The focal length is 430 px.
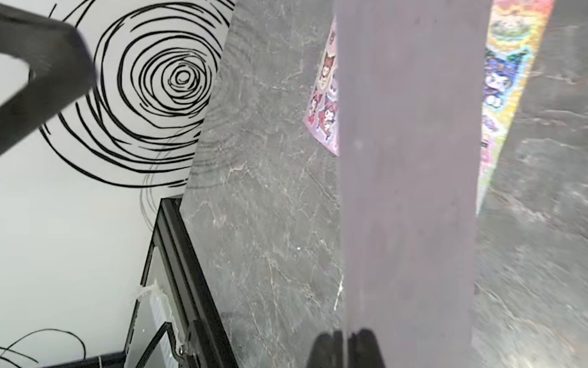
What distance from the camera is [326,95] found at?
334 mm

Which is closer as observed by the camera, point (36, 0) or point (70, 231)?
point (36, 0)

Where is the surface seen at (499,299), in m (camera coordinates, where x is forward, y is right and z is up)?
(0.214, 0.103, -0.052)

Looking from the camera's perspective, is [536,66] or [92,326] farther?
[92,326]

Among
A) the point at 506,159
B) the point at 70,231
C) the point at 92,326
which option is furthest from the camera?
the point at 92,326

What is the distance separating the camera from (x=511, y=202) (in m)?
0.207

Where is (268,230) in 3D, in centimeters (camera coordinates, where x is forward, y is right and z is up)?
(41.5, -2.2, -3.7)

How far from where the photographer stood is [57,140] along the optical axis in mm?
590

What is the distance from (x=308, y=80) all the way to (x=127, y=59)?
313 millimetres

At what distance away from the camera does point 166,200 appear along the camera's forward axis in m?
0.690

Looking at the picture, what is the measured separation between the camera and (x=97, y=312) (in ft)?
2.478

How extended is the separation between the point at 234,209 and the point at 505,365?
32.1 centimetres

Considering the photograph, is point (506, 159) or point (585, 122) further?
point (506, 159)

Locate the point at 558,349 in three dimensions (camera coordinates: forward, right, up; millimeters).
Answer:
(190, 117, -67)

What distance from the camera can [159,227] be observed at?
2.297 ft

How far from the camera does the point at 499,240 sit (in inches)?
8.39

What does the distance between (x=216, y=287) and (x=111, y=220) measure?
0.844ft

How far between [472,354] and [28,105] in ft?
0.722

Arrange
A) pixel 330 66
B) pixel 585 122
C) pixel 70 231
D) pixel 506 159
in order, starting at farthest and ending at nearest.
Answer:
pixel 70 231, pixel 330 66, pixel 506 159, pixel 585 122

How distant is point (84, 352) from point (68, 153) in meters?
0.338

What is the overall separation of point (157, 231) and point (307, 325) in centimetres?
41.1

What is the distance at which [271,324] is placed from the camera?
40.6 centimetres

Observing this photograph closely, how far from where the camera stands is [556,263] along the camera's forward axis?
0.619 ft
